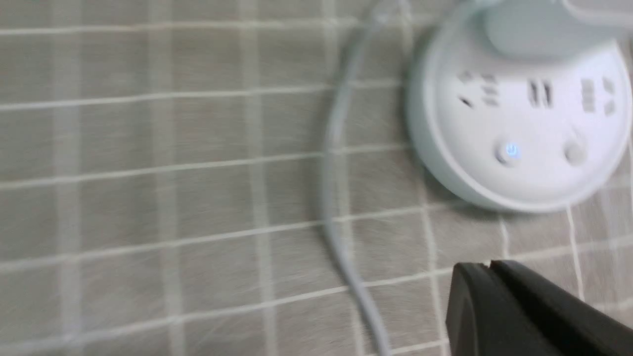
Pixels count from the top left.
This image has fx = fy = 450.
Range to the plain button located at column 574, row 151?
It's roughly 10.9 in from the lens.
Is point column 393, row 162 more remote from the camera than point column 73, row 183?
yes
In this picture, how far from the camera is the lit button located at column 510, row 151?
It's 10.4 in away.
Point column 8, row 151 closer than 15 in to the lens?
yes
